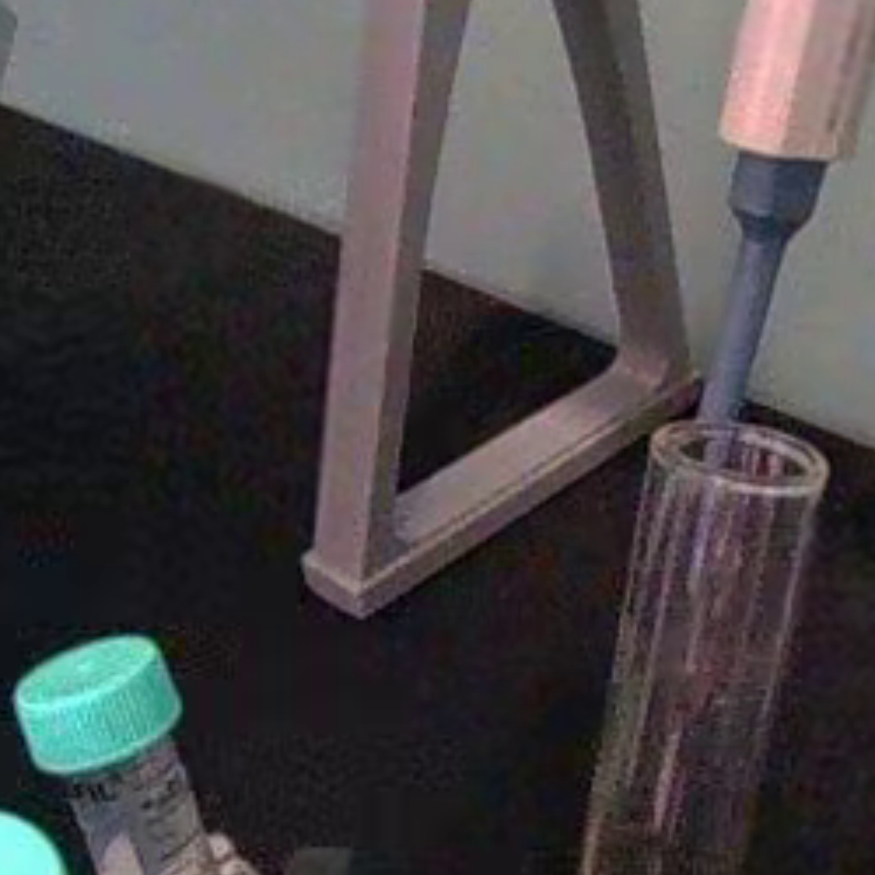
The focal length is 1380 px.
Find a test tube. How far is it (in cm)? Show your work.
Location: (712, 680)
Opposite edges: (593, 789), (751, 817)
Apparent span = √((751 - 593)² + (817 - 789)²) = 160 px
Actual span ≈ 1.8 cm
Depth = focal length · actual span / apparent span = 1380 · 1.8 / 160 = 15.5 cm
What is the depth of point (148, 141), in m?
0.707
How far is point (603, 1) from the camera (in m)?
0.383
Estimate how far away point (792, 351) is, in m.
0.482
